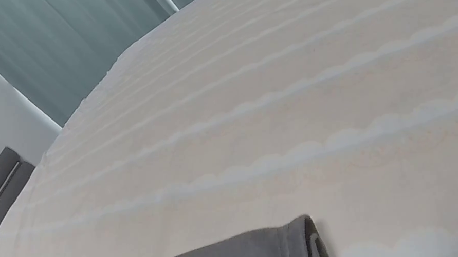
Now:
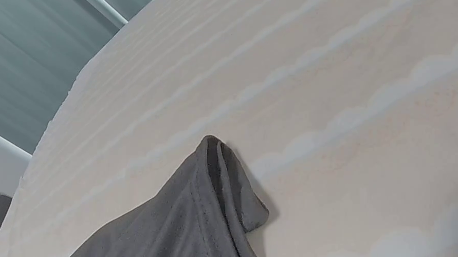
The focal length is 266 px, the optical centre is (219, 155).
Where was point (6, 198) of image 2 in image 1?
[28, 166]
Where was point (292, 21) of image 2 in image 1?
[402, 52]
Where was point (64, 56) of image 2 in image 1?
[108, 34]
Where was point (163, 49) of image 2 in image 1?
[221, 48]
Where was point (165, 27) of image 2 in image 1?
[224, 23]
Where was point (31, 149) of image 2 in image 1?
[61, 122]
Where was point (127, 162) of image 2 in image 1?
[166, 182]
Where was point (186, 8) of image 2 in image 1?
[251, 6]
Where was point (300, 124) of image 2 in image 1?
[424, 210]
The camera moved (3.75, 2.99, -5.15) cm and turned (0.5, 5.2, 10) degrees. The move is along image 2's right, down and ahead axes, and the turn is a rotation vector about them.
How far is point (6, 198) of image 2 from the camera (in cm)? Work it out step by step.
Match in image 1: (28, 166)
Lens distortion: too large to triangulate
Estimated depth ≈ 174.4 cm
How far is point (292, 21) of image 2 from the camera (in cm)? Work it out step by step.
Match in image 1: (402, 52)
Lens distortion: too large to triangulate
Estimated depth ≈ 23.4 cm
